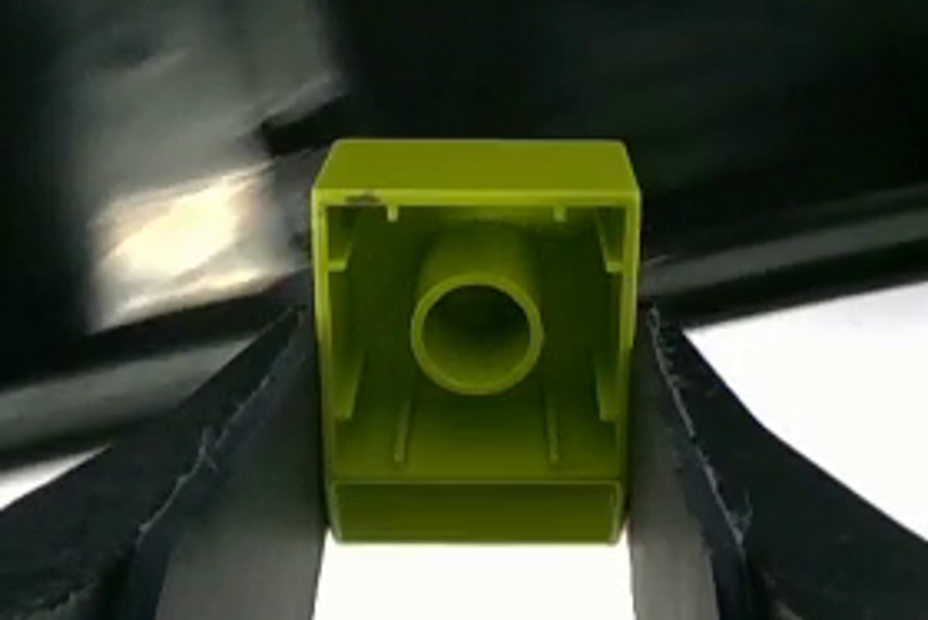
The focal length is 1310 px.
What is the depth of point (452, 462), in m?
0.141
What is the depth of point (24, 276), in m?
0.303
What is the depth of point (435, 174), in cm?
14.1
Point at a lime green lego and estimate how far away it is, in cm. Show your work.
Location: (475, 256)
Edges: (475, 140), (475, 538)
Apparent size = 538 - 140 = 398 px
Actual size ≈ 4.4 cm
Depth = focal length × actual size / apparent size = 1310 × 4.4 / 398 = 14.5 cm
